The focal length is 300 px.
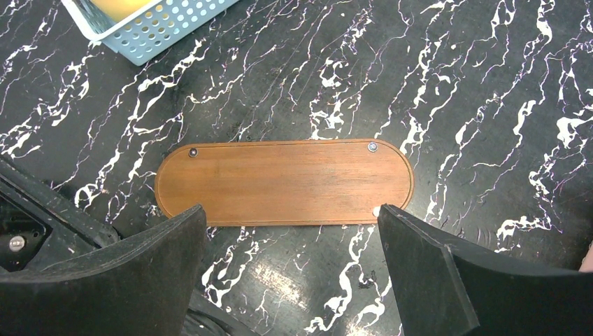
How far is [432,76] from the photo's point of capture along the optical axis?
398mm

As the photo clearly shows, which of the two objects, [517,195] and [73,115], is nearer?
[517,195]

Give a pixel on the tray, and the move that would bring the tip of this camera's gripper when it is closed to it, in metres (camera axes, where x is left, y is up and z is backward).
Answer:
(280, 169), offset (0.018, 0.022, -0.213)

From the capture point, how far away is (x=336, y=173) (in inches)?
14.04

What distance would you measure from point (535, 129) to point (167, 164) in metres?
0.462

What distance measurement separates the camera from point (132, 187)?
15.66 inches

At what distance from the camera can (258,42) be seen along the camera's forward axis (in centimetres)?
42.1

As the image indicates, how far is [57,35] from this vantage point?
443 mm

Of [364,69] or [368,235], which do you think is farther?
[364,69]

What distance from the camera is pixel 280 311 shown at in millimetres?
361

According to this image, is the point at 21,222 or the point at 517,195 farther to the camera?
the point at 21,222

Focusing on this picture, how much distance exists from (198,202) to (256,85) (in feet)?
0.571

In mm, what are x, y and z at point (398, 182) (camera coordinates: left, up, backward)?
(-117, -13, -350)

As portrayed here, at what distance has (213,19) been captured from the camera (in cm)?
43.2

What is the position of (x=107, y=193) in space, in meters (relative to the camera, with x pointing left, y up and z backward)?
(0.251, -0.030, -0.399)

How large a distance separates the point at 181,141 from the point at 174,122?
0.030 m

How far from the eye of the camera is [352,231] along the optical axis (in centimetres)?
37.1

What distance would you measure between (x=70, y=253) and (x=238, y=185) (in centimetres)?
24.7
